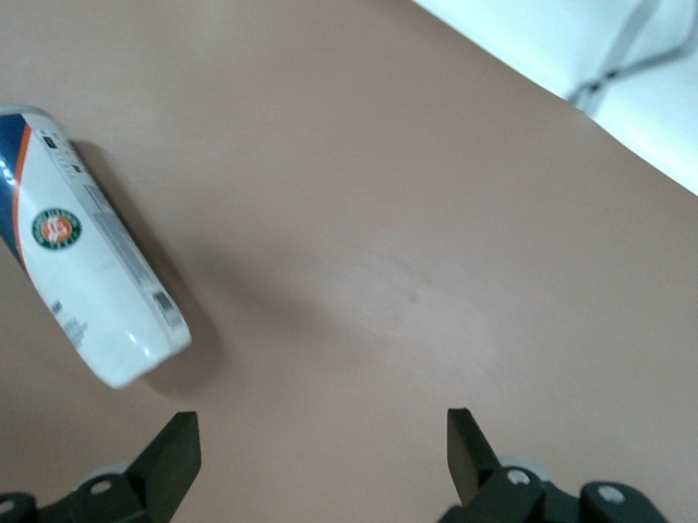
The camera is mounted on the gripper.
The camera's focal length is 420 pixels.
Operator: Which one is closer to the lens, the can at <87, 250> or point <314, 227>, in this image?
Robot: Looking at the can at <87, 250> and point <314, 227>, what sits nearer the lens is the can at <87, 250>.
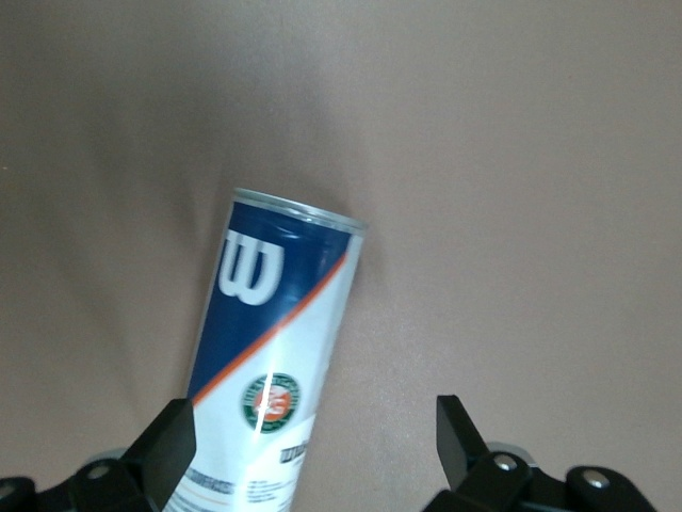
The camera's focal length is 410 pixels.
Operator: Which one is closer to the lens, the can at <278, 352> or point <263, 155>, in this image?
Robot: Looking at the can at <278, 352> and point <263, 155>, what sits nearer the lens is the can at <278, 352>.
